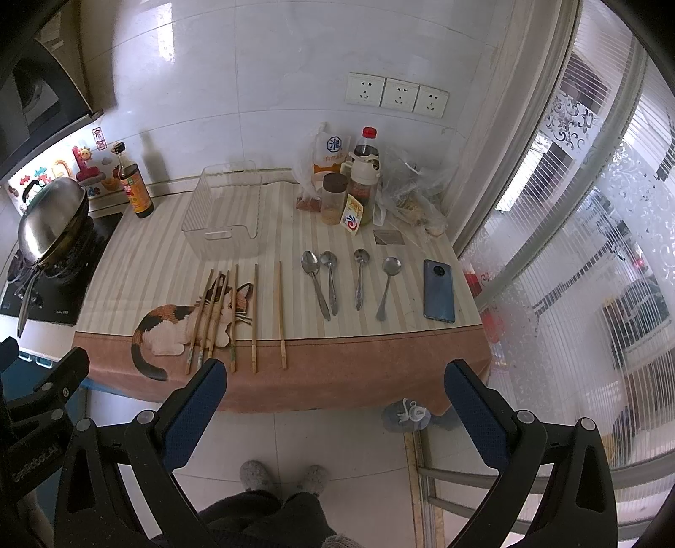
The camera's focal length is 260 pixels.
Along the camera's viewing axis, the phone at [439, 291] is 53.8 cm out.
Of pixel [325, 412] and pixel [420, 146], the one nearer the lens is pixel [420, 146].
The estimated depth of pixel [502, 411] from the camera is 6.7 cm.
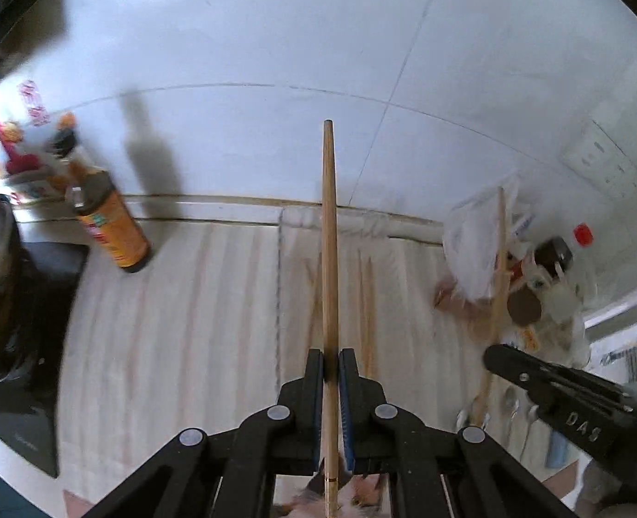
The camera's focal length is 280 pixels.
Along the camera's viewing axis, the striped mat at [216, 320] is 35.0 cm out.
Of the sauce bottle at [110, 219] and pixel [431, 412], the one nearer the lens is the sauce bottle at [110, 219].
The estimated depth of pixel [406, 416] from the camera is 7.1 cm.
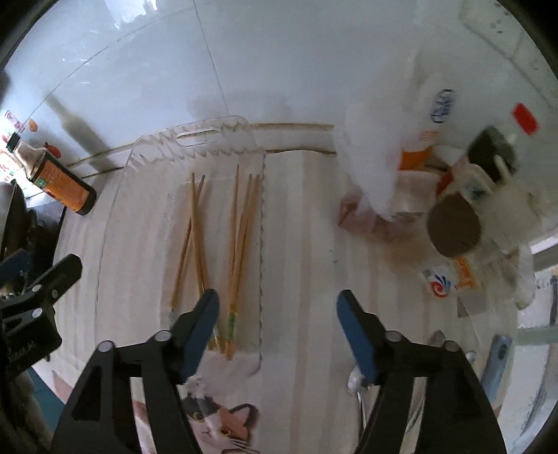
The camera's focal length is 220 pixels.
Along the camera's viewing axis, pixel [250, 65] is 15.0 cm out.
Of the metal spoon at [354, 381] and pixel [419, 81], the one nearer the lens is pixel [419, 81].
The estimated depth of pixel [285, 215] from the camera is 24.5 cm.
